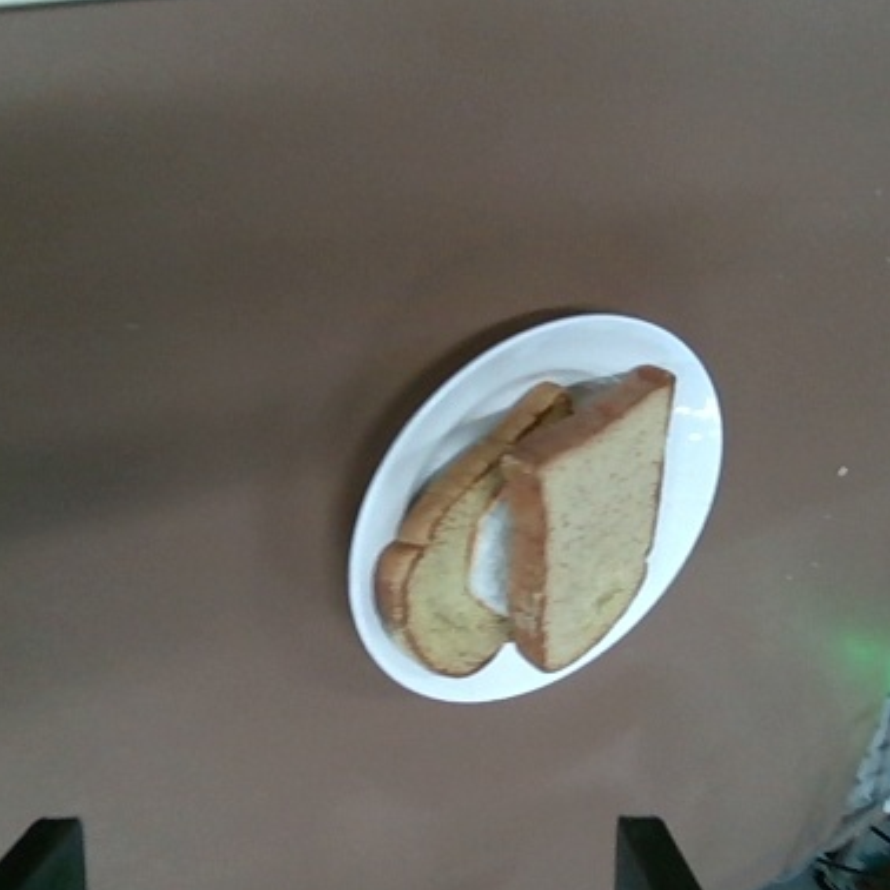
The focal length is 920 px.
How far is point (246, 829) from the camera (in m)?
0.507
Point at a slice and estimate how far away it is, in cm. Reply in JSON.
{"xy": [582, 476], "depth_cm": 40.8}
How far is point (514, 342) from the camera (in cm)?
40.2
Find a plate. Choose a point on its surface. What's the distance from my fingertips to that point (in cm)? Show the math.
Where the fingertips would meet: at (352, 838), depth ~ 16.4 cm
Plate: at (587, 347), depth ~ 43.4 cm
Forward = object depth - fingertip depth = 43.4 - 16.4 = 27.0 cm
Right of the fingertips ~ 9.5 cm
Down from the fingertips ~ -13.2 cm
Total distance = sqrt(forward**2 + right**2 + down**2) = sqrt(27.0**2 + 9.5**2 + (-13.2)**2) = 31.5 cm
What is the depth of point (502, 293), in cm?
42.4
